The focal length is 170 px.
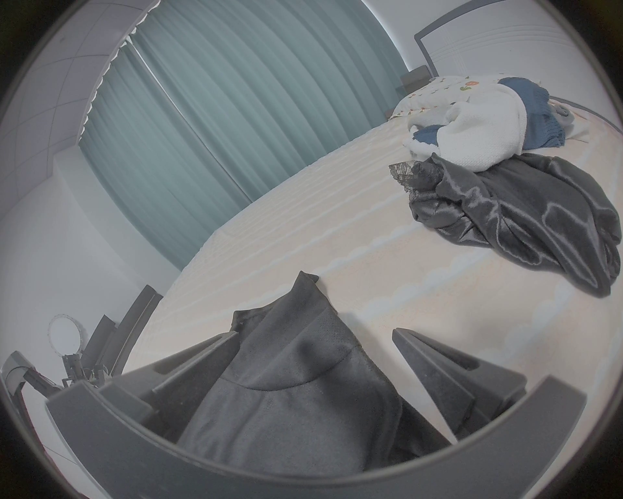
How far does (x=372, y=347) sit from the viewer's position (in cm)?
11.6

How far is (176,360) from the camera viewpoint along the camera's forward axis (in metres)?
0.05

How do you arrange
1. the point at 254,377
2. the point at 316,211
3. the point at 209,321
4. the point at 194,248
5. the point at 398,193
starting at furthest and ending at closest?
the point at 194,248, the point at 316,211, the point at 209,321, the point at 398,193, the point at 254,377

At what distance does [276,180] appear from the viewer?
1.35 metres

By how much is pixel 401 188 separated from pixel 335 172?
33.0cm

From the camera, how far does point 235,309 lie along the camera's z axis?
266mm

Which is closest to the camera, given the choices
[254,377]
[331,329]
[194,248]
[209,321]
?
[331,329]

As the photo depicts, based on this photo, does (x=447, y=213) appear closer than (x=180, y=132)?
Yes

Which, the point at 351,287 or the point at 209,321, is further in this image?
the point at 209,321

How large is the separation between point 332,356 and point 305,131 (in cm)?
140.8

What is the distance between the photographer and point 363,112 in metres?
1.03

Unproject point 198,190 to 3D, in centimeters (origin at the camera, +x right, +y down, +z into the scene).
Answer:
(-109.0, -57.0, 139.8)

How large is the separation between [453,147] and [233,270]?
47.4 cm

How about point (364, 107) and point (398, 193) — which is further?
point (364, 107)

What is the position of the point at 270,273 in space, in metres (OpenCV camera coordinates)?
(-0.071, 0.042, 0.289)

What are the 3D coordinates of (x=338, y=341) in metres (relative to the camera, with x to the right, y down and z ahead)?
(0.019, 0.063, 0.107)

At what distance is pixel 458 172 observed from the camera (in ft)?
0.39

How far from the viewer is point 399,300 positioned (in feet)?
0.43

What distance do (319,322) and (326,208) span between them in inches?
10.65

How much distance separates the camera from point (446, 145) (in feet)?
0.44

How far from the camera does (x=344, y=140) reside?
115.6 cm

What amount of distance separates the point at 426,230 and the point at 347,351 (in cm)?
15.1
